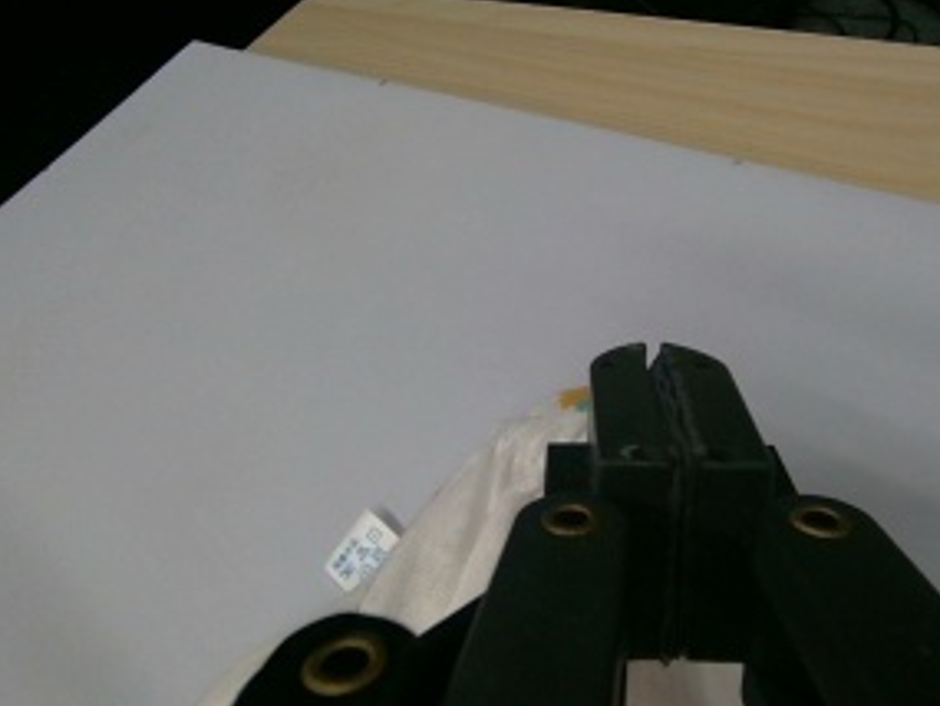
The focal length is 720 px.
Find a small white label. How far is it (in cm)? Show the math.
Location: (361, 555)
Opposite edges: (337, 583), (387, 517)
Span in pixels = sqrt((387 - 337)^2 + (583 - 517)^2) = 83 px
Physical span ≈ 2.2 cm
Distance = focal length * physical span / span in pixels = 720 * 2.2 / 83 = 19.1 cm
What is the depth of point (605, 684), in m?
0.05
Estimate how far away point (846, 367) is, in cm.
18.9
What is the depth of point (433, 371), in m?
0.24
